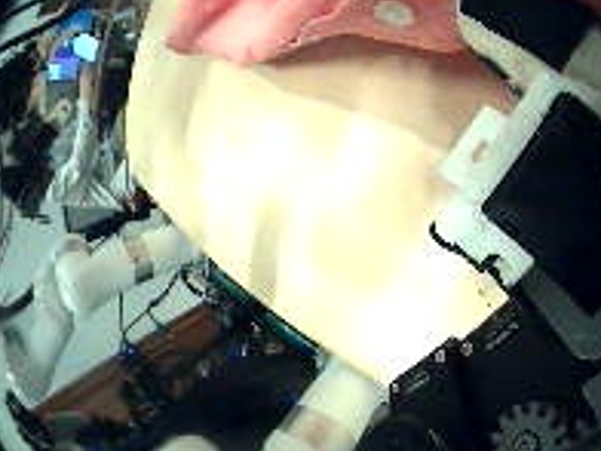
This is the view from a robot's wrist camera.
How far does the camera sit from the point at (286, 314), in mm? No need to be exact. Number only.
336
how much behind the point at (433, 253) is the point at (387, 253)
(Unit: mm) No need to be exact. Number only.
29
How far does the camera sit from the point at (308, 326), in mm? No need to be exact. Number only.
315
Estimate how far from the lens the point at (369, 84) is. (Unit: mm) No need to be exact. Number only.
178
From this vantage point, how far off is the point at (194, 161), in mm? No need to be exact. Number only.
382
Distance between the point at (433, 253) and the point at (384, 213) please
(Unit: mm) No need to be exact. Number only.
58
